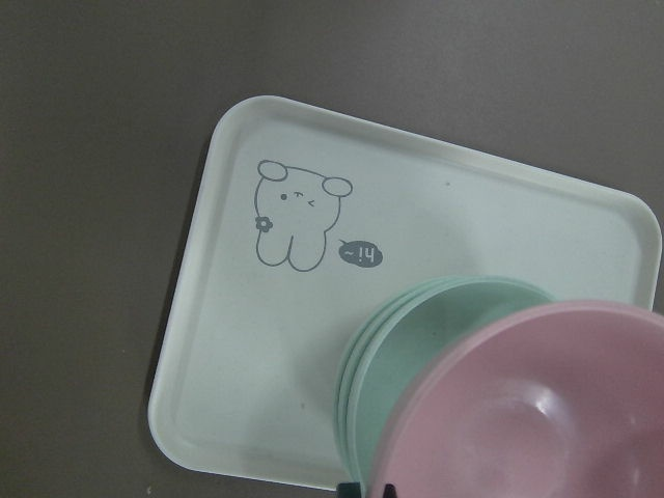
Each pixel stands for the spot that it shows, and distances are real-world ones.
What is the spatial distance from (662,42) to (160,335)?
15.91 inches

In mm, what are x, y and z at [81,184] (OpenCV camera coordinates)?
(-145, -39, 279)

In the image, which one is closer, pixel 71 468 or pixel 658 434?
pixel 658 434

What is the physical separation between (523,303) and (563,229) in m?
0.068

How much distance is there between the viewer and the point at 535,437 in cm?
22.3

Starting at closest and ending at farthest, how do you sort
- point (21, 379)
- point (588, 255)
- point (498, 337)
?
point (498, 337) → point (21, 379) → point (588, 255)

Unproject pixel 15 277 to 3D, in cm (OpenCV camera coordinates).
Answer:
(-17.9, 1.4, 27.1)

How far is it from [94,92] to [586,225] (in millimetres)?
327

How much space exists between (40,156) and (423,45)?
0.245 metres

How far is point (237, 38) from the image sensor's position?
0.297 metres

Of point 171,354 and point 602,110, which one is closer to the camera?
point 171,354

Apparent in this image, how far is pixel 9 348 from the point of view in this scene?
269mm

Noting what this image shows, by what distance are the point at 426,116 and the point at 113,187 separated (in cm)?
20.0

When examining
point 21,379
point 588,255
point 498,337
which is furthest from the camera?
point 588,255

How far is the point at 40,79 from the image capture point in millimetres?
277

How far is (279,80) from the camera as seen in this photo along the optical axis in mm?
301

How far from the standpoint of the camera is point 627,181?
0.342m

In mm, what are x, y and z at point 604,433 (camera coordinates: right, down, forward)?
(123, 82, 217)

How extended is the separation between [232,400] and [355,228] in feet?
0.422

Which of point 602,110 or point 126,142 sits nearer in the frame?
point 126,142

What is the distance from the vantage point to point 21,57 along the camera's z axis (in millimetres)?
275

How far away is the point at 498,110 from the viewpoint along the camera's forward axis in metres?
0.326

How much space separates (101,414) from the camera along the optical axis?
0.277 m
